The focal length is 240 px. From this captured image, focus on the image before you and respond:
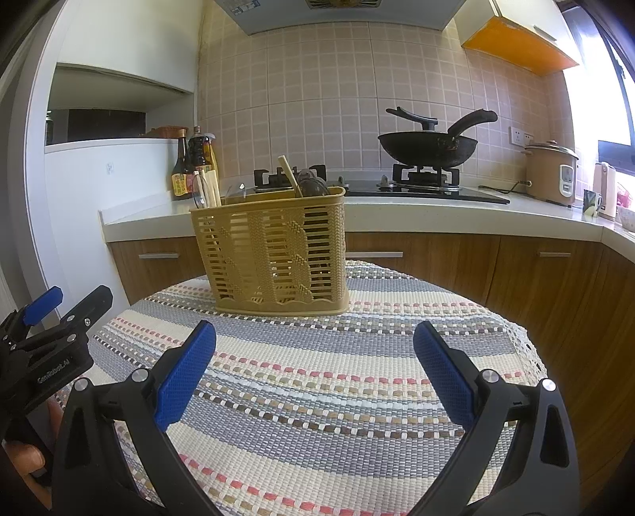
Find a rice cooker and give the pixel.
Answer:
(549, 172)

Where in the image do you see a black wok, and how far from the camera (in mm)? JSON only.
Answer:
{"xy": [426, 149], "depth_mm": 545}

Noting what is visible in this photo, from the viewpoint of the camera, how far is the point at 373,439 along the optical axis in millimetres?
143

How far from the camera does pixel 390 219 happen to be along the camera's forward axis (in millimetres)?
407

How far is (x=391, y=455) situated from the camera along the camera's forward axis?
128 millimetres

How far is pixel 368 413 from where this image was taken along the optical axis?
0.167 m

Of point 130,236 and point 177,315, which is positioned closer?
point 177,315

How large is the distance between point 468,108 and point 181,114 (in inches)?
51.50

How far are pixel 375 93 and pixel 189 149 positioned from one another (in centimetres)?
78.4

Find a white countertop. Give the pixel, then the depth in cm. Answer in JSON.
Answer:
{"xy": [436, 214], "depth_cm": 39.0}

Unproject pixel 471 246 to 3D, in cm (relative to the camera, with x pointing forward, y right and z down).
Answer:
(41.9, 31.2, -2.4)

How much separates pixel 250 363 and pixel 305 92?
0.999 metres

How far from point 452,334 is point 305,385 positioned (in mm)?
169

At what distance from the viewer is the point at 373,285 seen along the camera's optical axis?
0.355 metres

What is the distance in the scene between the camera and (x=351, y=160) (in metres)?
0.930

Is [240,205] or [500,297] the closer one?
[240,205]

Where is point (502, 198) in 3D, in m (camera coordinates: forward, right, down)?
(0.457, 0.456, -0.146)

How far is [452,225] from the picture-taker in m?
0.393

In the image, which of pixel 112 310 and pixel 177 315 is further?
pixel 112 310

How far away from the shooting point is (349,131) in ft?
2.909
